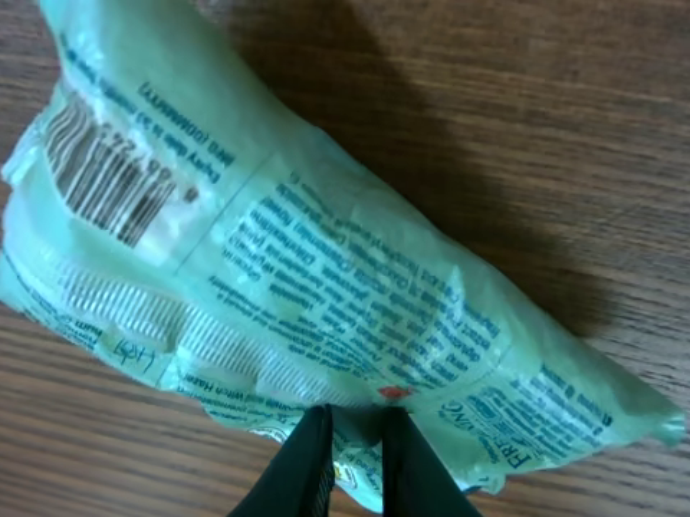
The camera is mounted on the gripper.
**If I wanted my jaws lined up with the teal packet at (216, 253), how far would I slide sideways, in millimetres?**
21 left

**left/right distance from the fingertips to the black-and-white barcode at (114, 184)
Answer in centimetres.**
3.5 left

